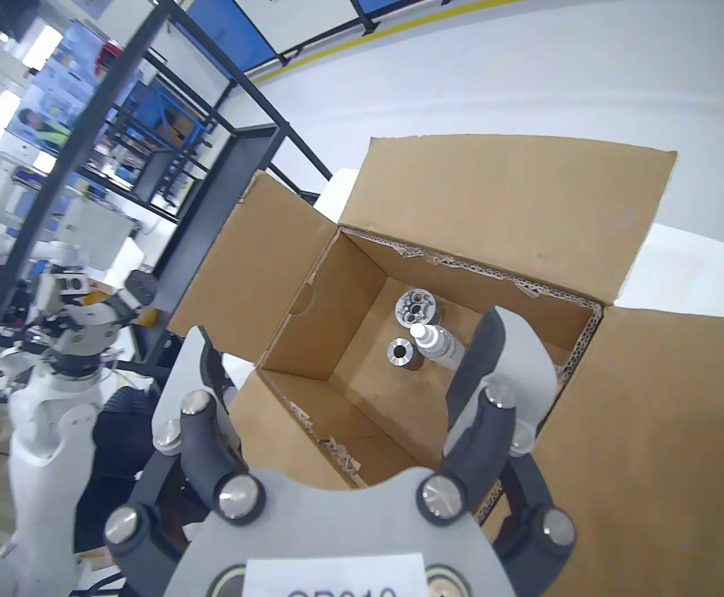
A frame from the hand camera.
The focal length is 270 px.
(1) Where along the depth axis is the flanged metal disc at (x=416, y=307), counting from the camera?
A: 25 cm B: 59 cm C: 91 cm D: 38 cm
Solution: D
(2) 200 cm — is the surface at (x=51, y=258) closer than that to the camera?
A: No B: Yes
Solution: B
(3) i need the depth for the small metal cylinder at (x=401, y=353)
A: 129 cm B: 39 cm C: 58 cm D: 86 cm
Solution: B
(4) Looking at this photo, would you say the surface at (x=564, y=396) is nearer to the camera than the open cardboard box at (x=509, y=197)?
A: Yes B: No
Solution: A
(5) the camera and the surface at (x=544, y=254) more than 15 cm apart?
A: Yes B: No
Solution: A
